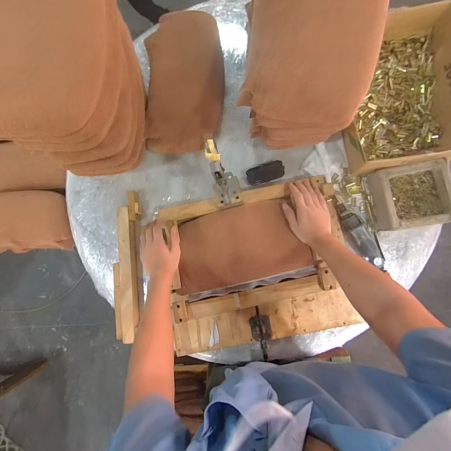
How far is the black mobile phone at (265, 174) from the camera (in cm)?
74.8
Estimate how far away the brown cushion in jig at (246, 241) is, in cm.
68.7
